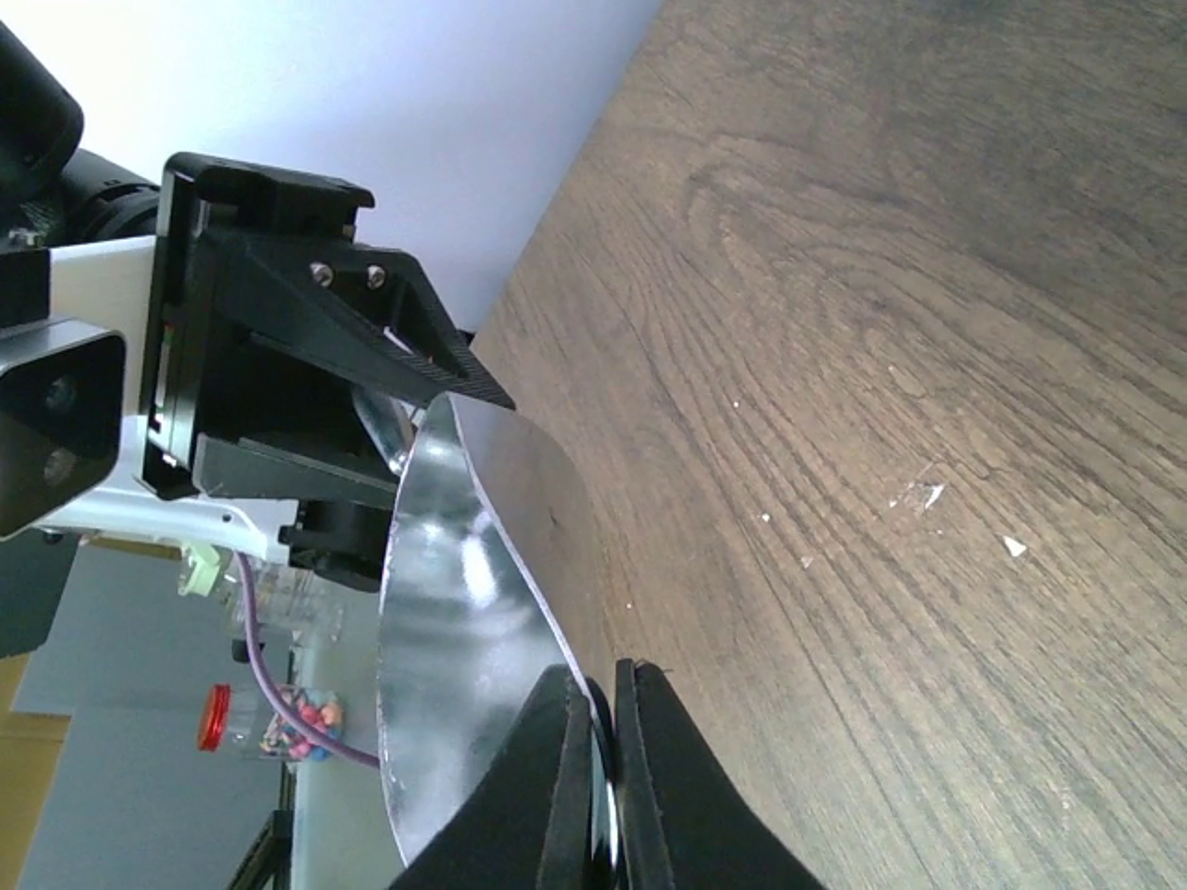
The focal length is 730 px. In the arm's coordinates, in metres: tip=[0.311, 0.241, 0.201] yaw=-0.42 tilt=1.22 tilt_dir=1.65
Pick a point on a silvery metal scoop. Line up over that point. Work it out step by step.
Silvery metal scoop: at (475, 640)
Going straight down, the gripper lands at: (1169, 794)
Gap right in the picture ≈ -0.052 m
Gap up in the picture ≈ 0.021 m
Picture right, in the arm's axes = (cos(yaw), sin(yaw)) = (cos(-0.42), sin(-0.42)) = (0.913, -0.408)
Picture up, in the arm's axes = (-sin(yaw), cos(yaw)) = (0.408, 0.913)
Move = gap right × picture right + gap up × picture up = -0.052 × (0.913, -0.408) + 0.021 × (0.408, 0.913) = (-0.039, 0.040) m
Target = tip + move = (0.311, 0.241) + (-0.039, 0.040) = (0.272, 0.281) m
Distance to move = √((-0.039)² + 0.040²) = 0.056 m
Already lined up (within 0.02 m)? 0.056 ≥ 0.02, so no
